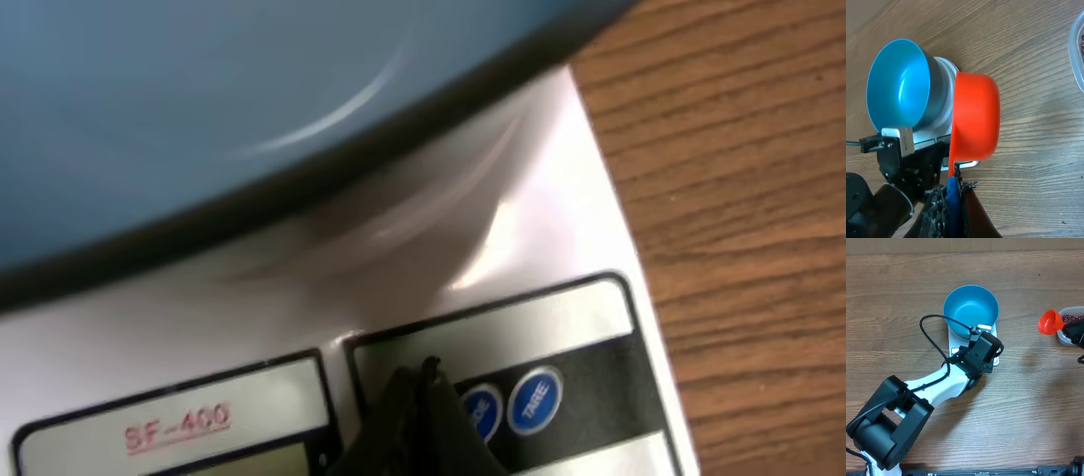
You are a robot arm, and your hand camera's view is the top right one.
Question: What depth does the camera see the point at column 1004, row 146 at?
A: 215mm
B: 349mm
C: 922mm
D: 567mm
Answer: B

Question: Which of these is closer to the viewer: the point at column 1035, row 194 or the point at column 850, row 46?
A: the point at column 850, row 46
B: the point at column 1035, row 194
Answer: B

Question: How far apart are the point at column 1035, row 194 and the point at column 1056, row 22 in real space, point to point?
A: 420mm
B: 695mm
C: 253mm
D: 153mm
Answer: C

